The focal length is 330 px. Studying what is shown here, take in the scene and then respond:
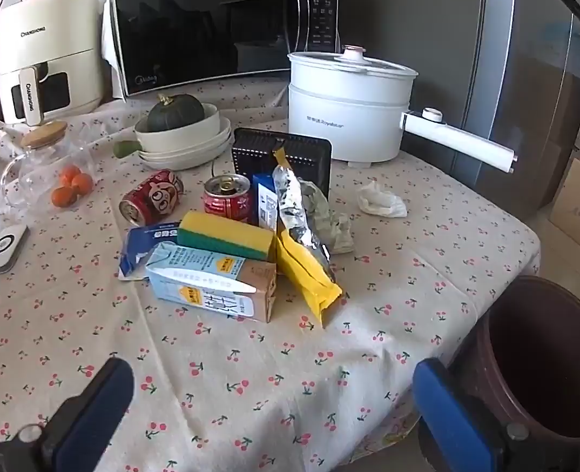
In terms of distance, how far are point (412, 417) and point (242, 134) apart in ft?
1.361

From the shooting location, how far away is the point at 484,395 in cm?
29.1

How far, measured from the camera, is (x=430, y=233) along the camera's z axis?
0.414m

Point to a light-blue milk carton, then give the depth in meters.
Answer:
(211,283), 0.279 meters

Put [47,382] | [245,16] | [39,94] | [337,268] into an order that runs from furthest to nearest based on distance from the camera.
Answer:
[245,16], [39,94], [337,268], [47,382]

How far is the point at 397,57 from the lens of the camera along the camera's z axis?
0.711 meters

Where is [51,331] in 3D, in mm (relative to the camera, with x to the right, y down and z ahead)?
(-247, 93, 268)

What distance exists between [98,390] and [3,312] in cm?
34.8

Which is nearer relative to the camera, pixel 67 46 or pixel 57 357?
pixel 57 357

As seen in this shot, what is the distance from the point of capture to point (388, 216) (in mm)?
430

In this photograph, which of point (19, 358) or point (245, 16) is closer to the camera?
point (19, 358)

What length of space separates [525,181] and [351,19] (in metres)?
0.687

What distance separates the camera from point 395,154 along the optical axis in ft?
1.915

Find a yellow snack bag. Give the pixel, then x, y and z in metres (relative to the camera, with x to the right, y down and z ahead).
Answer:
[305, 264], at (0.014, 0.024, 0.290)

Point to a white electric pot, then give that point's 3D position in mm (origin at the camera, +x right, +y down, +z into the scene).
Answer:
[349,107], at (95, -205, 497)

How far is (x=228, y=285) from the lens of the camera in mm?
277

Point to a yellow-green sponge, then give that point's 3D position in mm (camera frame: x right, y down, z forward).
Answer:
[227,237], at (-57, 1, 301)

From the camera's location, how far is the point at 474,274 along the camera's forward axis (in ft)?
1.149

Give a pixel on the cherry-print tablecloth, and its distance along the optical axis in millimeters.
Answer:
[233,388], 245 millimeters

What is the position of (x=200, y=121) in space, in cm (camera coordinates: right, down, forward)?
(-15.0, -20.0, 53.5)

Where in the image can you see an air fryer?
(44, 58)

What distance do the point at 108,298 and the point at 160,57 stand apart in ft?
1.439

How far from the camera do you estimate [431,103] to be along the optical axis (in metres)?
0.675
